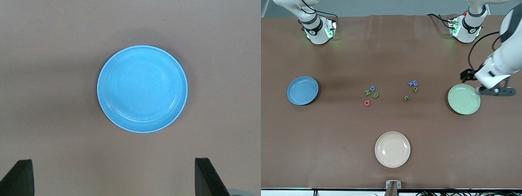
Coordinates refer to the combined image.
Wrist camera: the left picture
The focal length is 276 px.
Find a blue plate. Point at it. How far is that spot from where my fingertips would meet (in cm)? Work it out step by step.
Where the fingertips would meet: at (114, 163), depth ≈ 16.4 cm
Blue plate: at (142, 88), depth ≈ 61.9 cm
Ahead = object depth - fingertip depth = 61.9 - 16.4 = 45.5 cm
Right of the fingertips ≈ 3.5 cm
Down from the fingertips ≈ -0.2 cm
Distance = √(ahead² + right² + down²) = √(45.5² + 3.5² + (-0.2)²) = 45.6 cm
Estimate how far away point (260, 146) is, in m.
0.636
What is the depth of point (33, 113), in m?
0.650
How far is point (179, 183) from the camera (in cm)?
66.4
